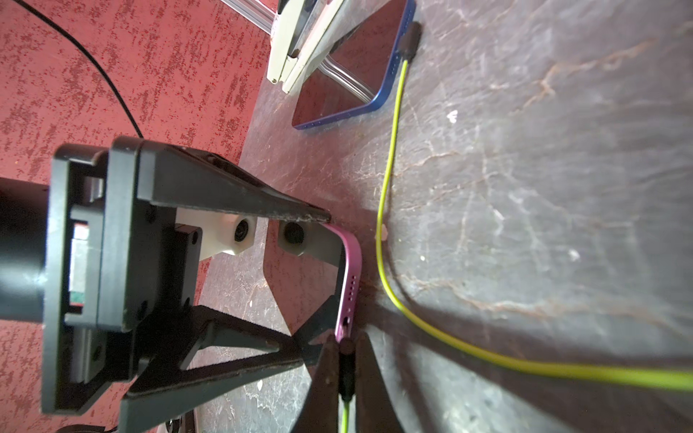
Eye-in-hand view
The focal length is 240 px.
Input: Could you estimate how far the point at 103,191 is from the camera? [millimeters]
Output: 90
Input: how far is it the point at 103,191 to the point at 280,16
[millimeters]
Output: 277
Input: In this picture, how far from the camera is the point at 547,160? [millimeters]
Output: 76
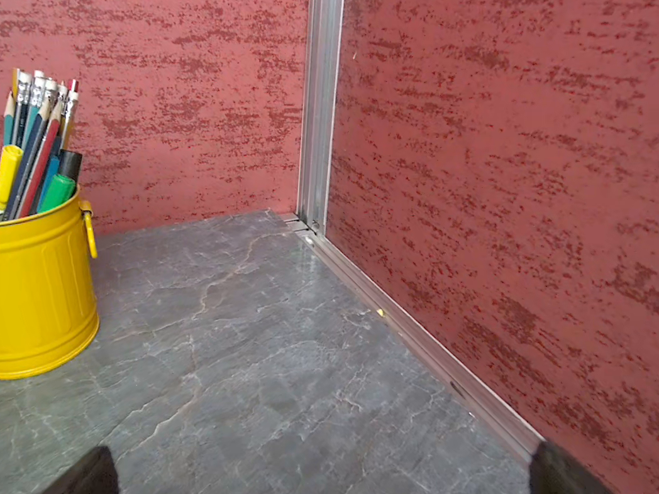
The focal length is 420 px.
Input: Could you estimate how far the point at 93,68 is from the camera? [millimeters]
Output: 433
Input: how far is it the point at 204,216 to the point at 187,96
[millimeters]
Output: 146
Input: In this picture, how far from the camera is the point at 455,163? [millimeters]
Output: 402
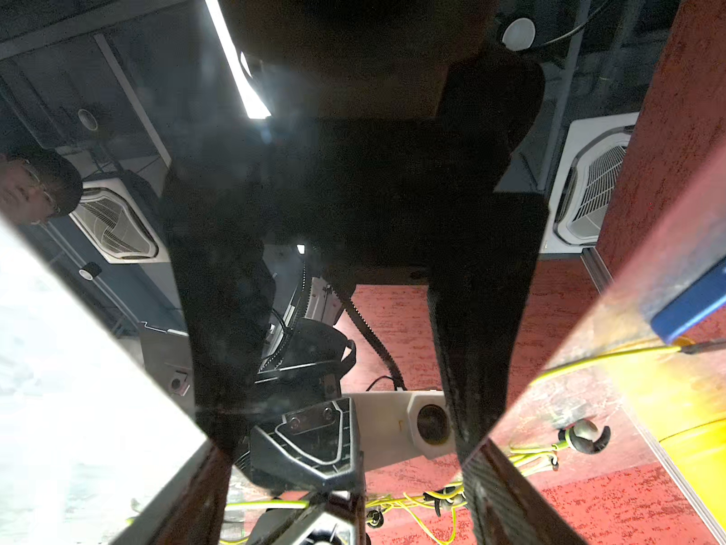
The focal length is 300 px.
Input: Could you estimate how far the point at 581,371 is from the camera? [millimeters]
Output: 136
Input: how far is it the point at 119,390 to the point at 14,490
[millimeters]
Output: 86
Input: In this picture, how far from the camera is the point at 14,490? [millimeters]
Output: 103
